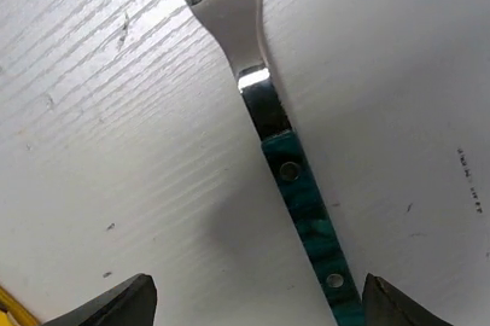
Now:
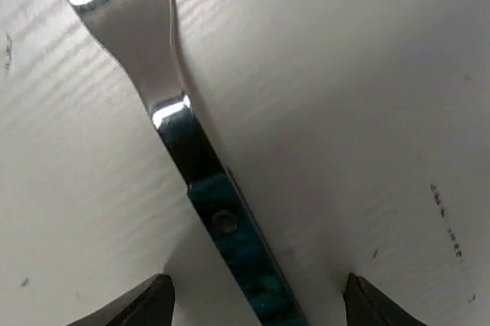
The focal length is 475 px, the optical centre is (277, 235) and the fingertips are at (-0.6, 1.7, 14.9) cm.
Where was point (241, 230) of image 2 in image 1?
[302, 178]
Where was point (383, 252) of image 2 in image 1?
[415, 207]
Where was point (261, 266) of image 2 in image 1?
[315, 211]
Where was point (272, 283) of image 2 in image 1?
[322, 227]
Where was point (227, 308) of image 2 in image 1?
[280, 253]
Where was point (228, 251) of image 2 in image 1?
[290, 197]
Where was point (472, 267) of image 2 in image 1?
out of view
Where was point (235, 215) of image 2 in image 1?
[299, 165]
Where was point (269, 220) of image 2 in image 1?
[323, 174]
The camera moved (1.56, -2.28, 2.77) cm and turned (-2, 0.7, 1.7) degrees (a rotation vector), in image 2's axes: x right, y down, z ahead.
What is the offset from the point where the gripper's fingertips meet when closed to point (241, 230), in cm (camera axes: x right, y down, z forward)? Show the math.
Match in image 1: (302, 178)
Lens distortion: small
Corrected for the turn = (302, 178) rotated by (2, -0.7, -1.7) degrees = (294, 161)
Parallax in y = 161 - 230 = -69 px
Pixels from centre = 161 - 235 = -74 px
Depth = (focal length * move down - pixels from centre * move ahead) / parallax = (475 * (-2.28) - (-74) * 2.77) / (-69) = (-1083 - (-204.98)) / (-69) = -878.02 / (-69) = 12.7 cm
Right of the camera = (x - centre x) * depth / focal length = (241 - 277) * 12.7 / 475 = -1.0 cm
Down from the camera = (y - centre y) * depth / focal length = (230 - 235) * 12.7 / 475 = -0.1 cm
From the fingertips = (right, down, depth) - fingertips = (-1.0, -0.1, 12.7) - (-0.6, 1.7, 14.9) = (-0.4, -1.8, -2.2) cm
Between the fingers? no
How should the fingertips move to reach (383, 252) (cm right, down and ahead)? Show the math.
Match in image 1: (415, 207)
Lens distortion: small
Corrected for the turn = (415, 207) rotated by (2, -0.7, -1.7) degrees = (408, 186)
Parallax in y = 186 - 252 = -66 px
Pixels from centre = 186 - 235 = -49 px
Depth = (focal length * move down - pixels from centre * move ahead) / parallax = (475 * (-2.28) - (-49) * 2.77) / (-66) = (-1083 - (-135.73)) / (-66) = -947.27 / (-66) = 14.4 cm
Right of the camera = (x - centre x) * depth / focal length = (383 - 277) * 14.4 / 475 = 3.2 cm
Down from the camera = (y - centre y) * depth / focal length = (252 - 235) * 14.4 / 475 = 0.5 cm
From the fingertips = (right, down, depth) - fingertips = (3.2, 0.5, 14.4) - (-0.6, 1.7, 14.9) = (3.8, -1.2, -0.5) cm
Between the fingers? maybe
